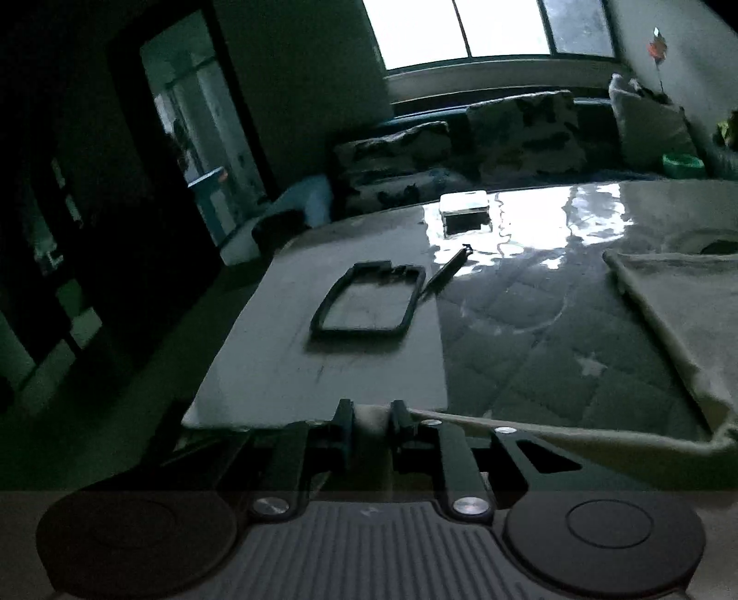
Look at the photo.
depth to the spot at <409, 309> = 28 cm
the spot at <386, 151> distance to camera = 149 cm
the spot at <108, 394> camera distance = 170 cm
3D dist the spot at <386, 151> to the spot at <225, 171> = 231 cm
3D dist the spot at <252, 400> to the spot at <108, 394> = 220 cm
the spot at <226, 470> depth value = 7 cm
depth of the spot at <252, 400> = 25 cm
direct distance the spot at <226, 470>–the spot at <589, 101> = 216 cm
